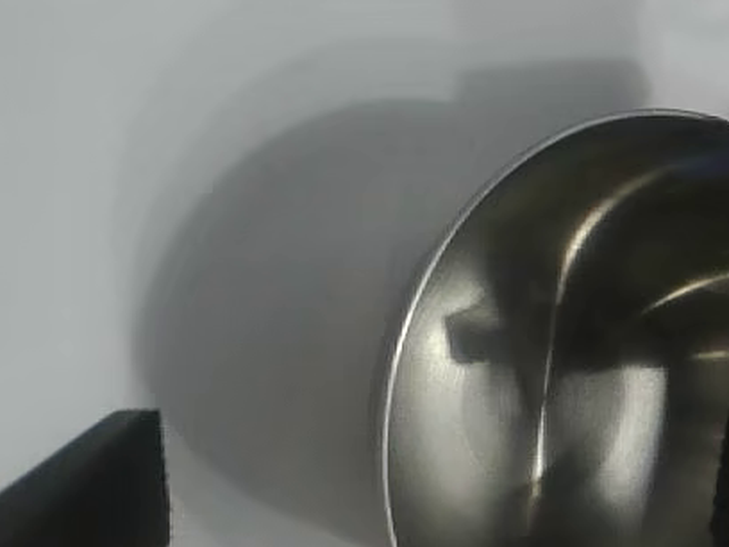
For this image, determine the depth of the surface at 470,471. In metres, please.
0.325 metres

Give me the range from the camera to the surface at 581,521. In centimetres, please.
32.6 centimetres

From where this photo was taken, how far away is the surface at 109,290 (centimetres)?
33.5 centimetres

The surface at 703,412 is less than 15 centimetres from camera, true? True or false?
false

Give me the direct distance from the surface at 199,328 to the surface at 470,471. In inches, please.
4.3 inches

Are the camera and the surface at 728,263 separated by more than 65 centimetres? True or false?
false

